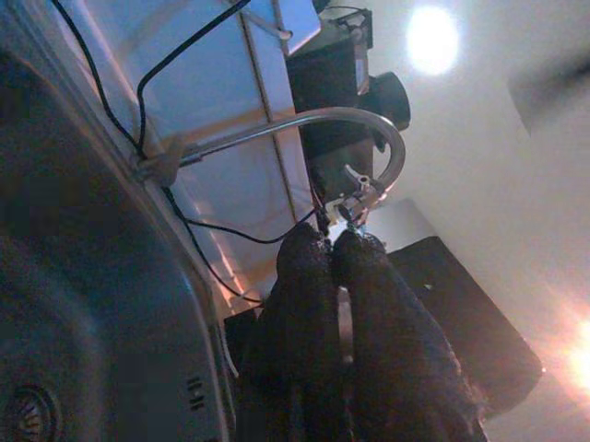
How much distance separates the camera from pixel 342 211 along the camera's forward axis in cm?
39.8

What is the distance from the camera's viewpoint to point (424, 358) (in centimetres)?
6.0

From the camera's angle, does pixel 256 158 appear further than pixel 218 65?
Yes

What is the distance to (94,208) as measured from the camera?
1.478ft

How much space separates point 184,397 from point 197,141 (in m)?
0.349

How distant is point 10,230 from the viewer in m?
0.422

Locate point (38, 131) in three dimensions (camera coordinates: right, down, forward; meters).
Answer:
(-0.253, -0.091, 0.362)

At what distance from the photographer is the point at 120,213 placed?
1.540 feet

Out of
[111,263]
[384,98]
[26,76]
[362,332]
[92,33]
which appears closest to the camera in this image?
[362,332]

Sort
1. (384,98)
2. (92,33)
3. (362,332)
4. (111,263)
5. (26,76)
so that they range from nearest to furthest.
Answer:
(362,332), (26,76), (92,33), (111,263), (384,98)

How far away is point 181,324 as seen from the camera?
559 millimetres

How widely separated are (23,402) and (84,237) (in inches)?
7.70

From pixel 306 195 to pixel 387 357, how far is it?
1.973 feet

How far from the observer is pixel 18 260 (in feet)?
1.443

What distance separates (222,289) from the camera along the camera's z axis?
0.758m

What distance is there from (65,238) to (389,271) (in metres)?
0.493

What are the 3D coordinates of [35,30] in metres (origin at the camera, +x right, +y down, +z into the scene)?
(-0.226, -0.168, 0.321)

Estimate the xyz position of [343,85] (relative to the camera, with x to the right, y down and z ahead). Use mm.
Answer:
(75, -231, 617)

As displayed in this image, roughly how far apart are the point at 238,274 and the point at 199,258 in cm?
16.9

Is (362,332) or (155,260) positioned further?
(155,260)

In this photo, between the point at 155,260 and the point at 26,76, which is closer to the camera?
the point at 26,76

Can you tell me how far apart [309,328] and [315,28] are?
43.2cm

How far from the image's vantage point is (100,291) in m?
0.527
